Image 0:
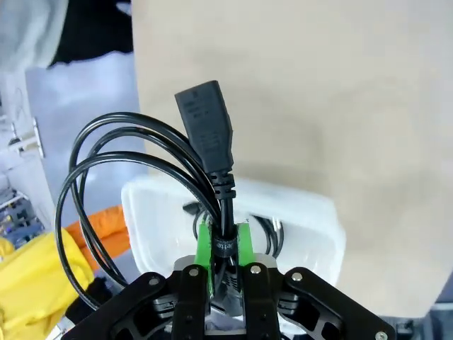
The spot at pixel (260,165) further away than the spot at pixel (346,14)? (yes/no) Yes
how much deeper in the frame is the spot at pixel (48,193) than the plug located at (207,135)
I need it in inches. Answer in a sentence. The gap is 98.3in.
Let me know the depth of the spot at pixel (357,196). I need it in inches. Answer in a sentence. I'd estimate 13.4in.
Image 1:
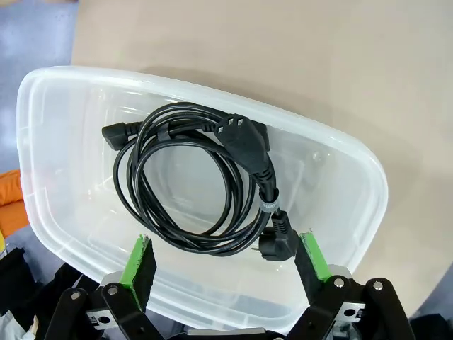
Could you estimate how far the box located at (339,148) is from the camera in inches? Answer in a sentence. It's roughly 5.6in from the lens.
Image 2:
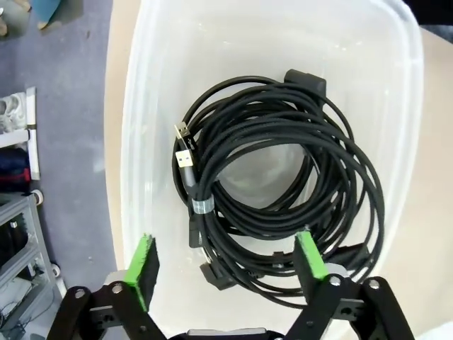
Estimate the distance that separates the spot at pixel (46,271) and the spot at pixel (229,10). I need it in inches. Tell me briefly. Best guess: 62.4in.
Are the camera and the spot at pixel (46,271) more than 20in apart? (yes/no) Yes
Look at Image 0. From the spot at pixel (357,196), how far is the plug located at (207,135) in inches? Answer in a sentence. My estimate is 11.9in.
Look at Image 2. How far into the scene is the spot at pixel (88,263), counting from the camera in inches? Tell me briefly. Around 51.1in.
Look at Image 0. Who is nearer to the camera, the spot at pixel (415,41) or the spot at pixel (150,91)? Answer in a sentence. The spot at pixel (415,41) is closest.
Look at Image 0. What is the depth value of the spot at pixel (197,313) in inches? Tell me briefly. Approximately 3.1in.
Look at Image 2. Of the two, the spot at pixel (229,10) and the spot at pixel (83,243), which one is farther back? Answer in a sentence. It would be the spot at pixel (83,243).
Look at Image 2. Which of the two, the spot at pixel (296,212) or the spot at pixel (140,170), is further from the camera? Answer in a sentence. That would be the spot at pixel (296,212).
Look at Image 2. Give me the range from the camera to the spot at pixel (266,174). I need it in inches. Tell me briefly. 10.8in or so.
